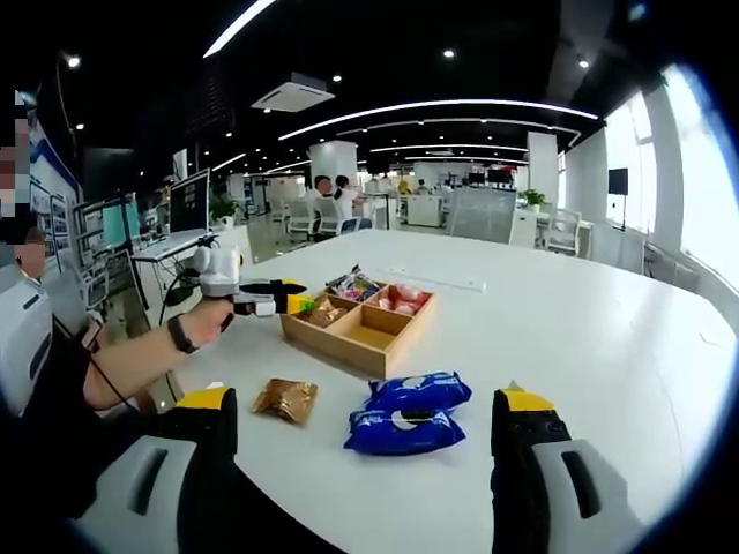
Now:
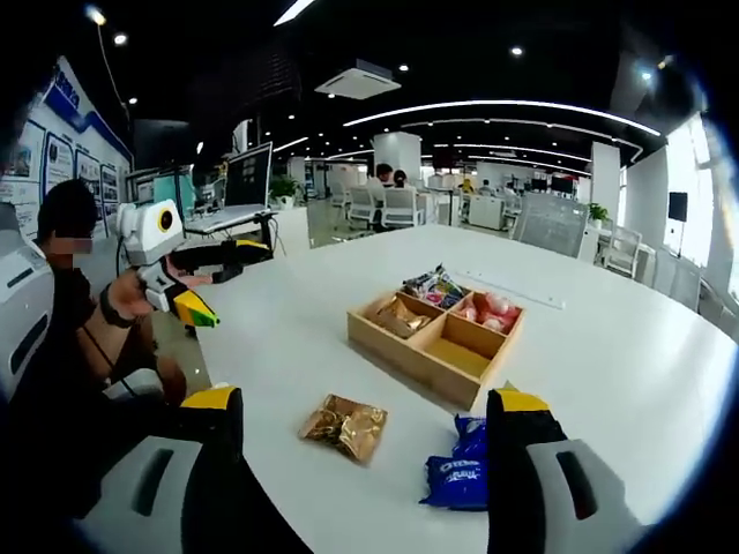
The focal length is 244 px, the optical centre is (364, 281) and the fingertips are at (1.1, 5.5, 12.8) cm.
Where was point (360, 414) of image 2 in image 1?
[294, 389]
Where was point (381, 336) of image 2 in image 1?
[307, 328]
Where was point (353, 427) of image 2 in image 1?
[290, 398]
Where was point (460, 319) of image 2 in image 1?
[373, 308]
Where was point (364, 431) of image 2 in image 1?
[298, 400]
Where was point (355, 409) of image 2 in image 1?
[290, 386]
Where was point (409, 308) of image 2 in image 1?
[333, 305]
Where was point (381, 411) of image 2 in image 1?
[311, 385]
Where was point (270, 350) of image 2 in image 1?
[222, 353]
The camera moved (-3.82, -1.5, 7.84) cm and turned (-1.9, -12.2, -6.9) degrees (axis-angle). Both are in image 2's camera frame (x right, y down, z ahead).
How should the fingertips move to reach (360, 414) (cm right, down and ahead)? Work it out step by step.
Same point in image 1: (294, 389)
Lens distortion: too large to triangulate
Depth ~ 21.8 cm
Right of the camera ~ -0.4 cm
Down from the camera ~ 13.2 cm
Offset = (right, down, depth) - fingertips = (-0.4, 13.2, 21.8) - (1.1, 5.5, 12.8) = (-1.5, 7.7, 9.0) cm
Would closing now pinch that exact spot? no
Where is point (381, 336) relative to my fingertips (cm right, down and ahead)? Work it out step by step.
Same point in image 1: (307, 328)
Lens distortion: too large to triangulate
Depth ~ 30.0 cm
Right of the camera = (x - centre x) * depth / focal length = (381 - 364) * 30.0 / 244 = 2.1 cm
Down from the camera = (y - centre y) * depth / focal length = (336 - 281) * 30.0 / 244 = 6.8 cm
Offset = (right, down, depth) - fingertips = (2.1, 6.8, 30.0) - (1.1, 5.5, 12.8) = (1.0, 1.3, 17.2) cm
Would closing now pinch that exact spot? no
